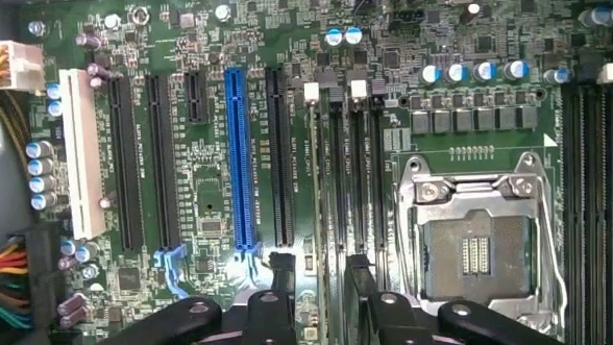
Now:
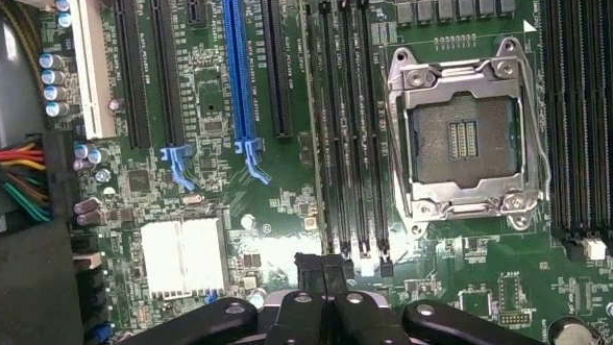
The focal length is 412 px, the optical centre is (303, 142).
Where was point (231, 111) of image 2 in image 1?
[231, 212]
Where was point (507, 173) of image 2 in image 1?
[520, 294]
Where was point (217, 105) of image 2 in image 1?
[216, 205]
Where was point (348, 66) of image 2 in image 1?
[358, 172]
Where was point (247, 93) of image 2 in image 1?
[249, 195]
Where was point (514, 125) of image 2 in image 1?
[530, 244]
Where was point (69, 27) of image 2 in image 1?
[59, 116]
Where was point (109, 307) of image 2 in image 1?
out of view
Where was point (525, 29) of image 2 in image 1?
[546, 144]
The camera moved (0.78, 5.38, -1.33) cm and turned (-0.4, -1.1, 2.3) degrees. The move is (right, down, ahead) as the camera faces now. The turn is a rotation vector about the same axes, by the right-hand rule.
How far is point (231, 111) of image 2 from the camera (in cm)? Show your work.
Same point in image 1: (231, 212)
Lens distortion: small
With the camera's turn undone = (231, 212) rotated by (0.4, 1.1, -2.3) degrees = (242, 211)
Parallax in y = 211 - 111 = 100 px
Pixels from centre = 211 - 142 = 69 px
Depth = (focal length * move down - pixels from centre * move ahead) / parallax = (412 * 5.38 - 69 * (-1.33)) / 100 = (2216.56 - (-91.77)) / 100 = 2308.33 / 100 = 23.1 cm
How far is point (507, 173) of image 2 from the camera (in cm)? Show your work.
Same point in image 1: (520, 294)
Lens distortion: small
With the camera's turn undone = (520, 294) rotated by (0.4, 1.1, -2.3) degrees = (536, 283)
Parallax in y = 283 - 173 = 110 px
Pixels from centre = 283 - 142 = 141 px
Depth = (focal length * move down - pixels from centre * move ahead) / parallax = (412 * 5.38 - 141 * (-1.33)) / 110 = (2216.56 - (-187.53)) / 110 = 2404.09 / 110 = 21.9 cm
